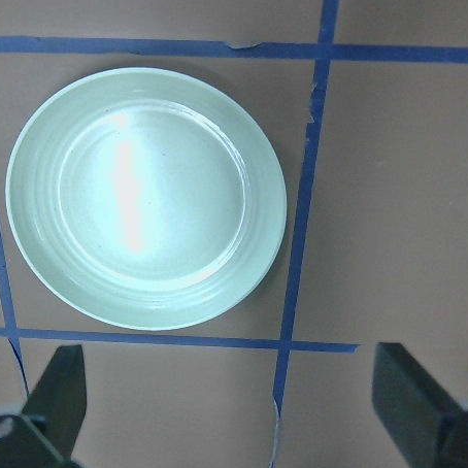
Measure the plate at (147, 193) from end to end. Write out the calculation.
Real size ≈ 19.5 cm
Edges: (6, 198), (286, 198)
Apparent size = 286 - 6 = 280 px
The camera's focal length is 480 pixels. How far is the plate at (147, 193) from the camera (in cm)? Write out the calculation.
Depth = focal length · real size / apparent size = 480 · 19.5 / 280 = 33.4 cm
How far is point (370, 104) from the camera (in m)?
0.32
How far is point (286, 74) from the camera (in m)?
0.32
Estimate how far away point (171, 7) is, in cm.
30.4
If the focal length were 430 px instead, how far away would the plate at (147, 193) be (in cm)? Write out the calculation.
Depth = focal length · real size / apparent size = 430 · 19.5 / 280 = 29.9 cm
